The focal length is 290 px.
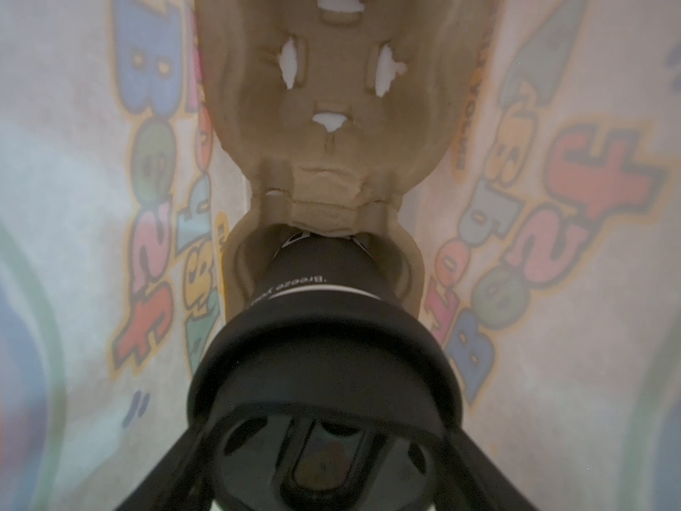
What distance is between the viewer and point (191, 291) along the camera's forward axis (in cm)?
15.4

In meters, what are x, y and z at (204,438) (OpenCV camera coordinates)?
(-0.034, 0.042, 0.068)

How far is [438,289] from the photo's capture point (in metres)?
0.184

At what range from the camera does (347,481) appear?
0.073 meters

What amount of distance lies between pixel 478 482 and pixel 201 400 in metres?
0.072

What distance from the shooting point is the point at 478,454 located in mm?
74

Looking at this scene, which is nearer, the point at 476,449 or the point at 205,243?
the point at 476,449

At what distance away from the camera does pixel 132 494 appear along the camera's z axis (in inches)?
2.25

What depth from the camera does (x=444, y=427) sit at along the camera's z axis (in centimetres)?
8.5

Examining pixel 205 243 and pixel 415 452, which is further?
pixel 205 243

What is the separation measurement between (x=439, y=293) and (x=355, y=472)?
128mm

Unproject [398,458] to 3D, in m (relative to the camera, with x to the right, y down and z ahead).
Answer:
(0.014, 0.047, 0.073)

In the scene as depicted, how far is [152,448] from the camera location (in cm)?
14.0

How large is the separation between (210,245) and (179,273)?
2.4 cm

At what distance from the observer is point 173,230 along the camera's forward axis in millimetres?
138
